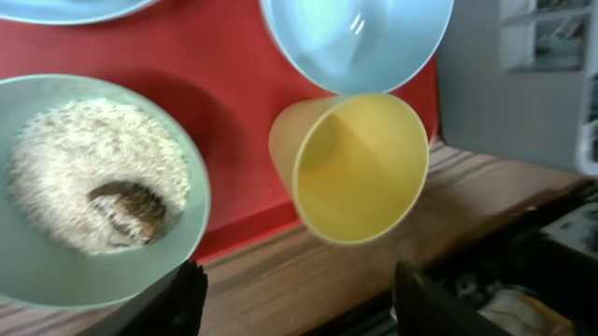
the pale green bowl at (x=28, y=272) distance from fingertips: 0.166 meters.
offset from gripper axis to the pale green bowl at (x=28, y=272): Left by 0.149 meters / down by 0.052 meters.
